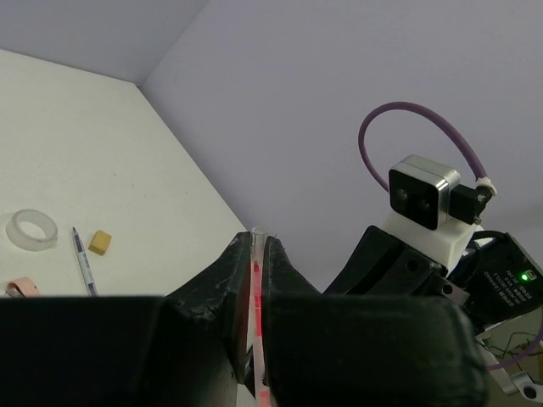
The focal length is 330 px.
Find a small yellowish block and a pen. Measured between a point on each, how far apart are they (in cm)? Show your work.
Small yellowish block: pixel (98, 245), depth ≈ 47.2 cm
Pen: pixel (81, 256), depth ≈ 44.8 cm
Gap in the image plane ≈ 1.6 cm
Depth gap = 47.2 - 44.8 = 2.4 cm
Distance = √(gap in the image plane² + depth gap²) = √(1.6² + 2.4²) = 2.9 cm
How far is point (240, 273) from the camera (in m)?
0.098
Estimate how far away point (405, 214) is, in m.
0.237
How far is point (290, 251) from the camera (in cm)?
87.6
